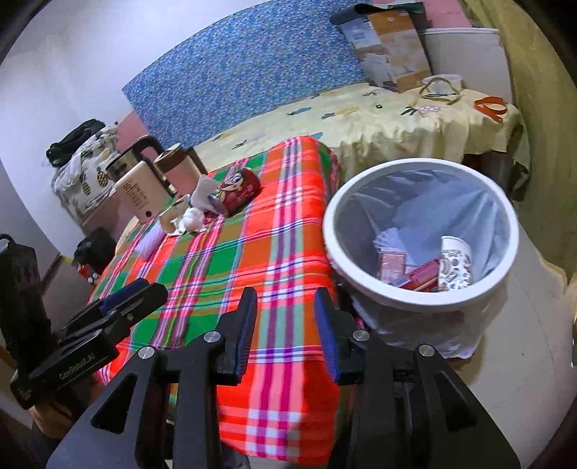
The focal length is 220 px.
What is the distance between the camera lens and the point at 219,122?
140.5cm

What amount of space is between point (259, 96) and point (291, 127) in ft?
2.06

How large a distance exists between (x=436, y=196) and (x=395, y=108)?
24.98 inches

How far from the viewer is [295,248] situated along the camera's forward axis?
0.826ft

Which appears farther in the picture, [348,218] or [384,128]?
[384,128]

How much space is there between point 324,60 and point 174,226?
1458mm

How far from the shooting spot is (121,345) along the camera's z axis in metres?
0.24

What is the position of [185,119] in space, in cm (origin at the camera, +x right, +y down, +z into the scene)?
(-71.3, -88.9, 136.1)

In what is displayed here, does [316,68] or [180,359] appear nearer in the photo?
[180,359]

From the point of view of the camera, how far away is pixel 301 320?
0.19 m

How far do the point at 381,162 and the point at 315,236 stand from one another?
50.0cm

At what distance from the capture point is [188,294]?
0.27 meters

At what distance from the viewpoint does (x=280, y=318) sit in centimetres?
19.5

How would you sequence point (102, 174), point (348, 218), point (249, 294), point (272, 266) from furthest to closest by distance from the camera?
point (102, 174) → point (348, 218) → point (272, 266) → point (249, 294)

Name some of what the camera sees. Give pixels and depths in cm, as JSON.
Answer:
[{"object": "lined waste bin", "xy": [361, 274], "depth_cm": 18.7}]

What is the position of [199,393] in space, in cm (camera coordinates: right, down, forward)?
(-2.4, 4.5, 5.0)

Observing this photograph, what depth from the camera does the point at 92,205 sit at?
0.95 metres

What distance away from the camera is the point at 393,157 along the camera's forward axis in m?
0.59
